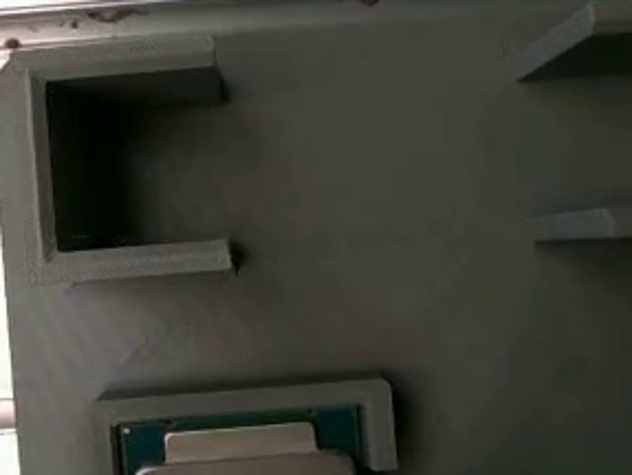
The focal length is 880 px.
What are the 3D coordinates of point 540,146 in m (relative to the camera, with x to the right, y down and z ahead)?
(0.045, -0.019, 0.182)

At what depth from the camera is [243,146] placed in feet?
0.582

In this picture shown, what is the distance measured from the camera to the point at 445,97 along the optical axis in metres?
0.181

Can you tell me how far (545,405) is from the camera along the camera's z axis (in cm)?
18.2

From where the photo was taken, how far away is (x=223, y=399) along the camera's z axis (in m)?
0.165

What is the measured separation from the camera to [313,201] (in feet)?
0.585

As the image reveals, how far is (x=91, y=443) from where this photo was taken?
0.568ft

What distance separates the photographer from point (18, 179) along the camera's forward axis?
0.173 m

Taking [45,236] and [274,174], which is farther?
[274,174]

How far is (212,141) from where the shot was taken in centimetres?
17.7

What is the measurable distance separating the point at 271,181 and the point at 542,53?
57mm

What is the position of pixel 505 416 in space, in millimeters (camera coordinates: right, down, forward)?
(38, 36, 182)

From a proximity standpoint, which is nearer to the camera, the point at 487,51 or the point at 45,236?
the point at 45,236

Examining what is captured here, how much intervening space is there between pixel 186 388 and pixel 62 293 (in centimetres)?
3.2

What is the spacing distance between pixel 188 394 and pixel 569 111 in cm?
9.5

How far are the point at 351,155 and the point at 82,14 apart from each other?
0.213 ft

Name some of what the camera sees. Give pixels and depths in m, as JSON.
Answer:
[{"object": "shallow grey holder", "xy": [384, 427], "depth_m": 0.167}, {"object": "grey fixture plate", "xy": [456, 240], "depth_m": 0.181}]
